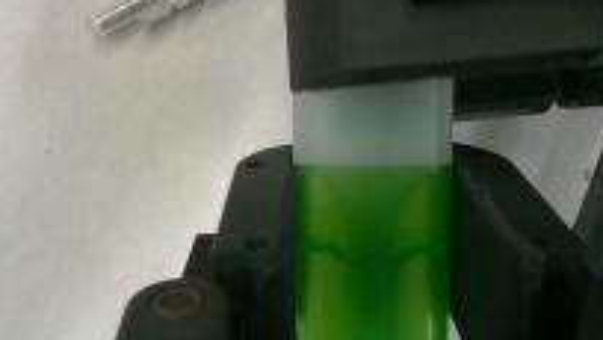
I want to know how far the highlighter marker @ (370,243) is from the camera. [centimetres] Roughly is fine. Answer in a sentence.
The distance between the camera and the highlighter marker @ (370,243) comes out to 8 cm.
Tell me the distance from the viewpoint to the spot at pixel (400,116). [centimetres] Roughly is fine. Answer in a sentence.
The estimated depth of the spot at pixel (400,116) from the camera is 8 cm.
Tell me the distance from the viewpoint to the spot at pixel (175,149). [centimetres] Roughly is fine. Answer in a sentence.
From the viewpoint of this photo, the spot at pixel (175,149) is 17 cm away.
what is distance of the spot at pixel (169,317) to the camera
[centimetres] Roughly is fine. Answer in a sentence.
In this image, the depth of the spot at pixel (169,317) is roughly 6 cm.
Distance of the spot at pixel (113,10) from the lens? [centimetres] Roughly is fine. Answer in a sentence.
The spot at pixel (113,10) sits 16 cm from the camera.
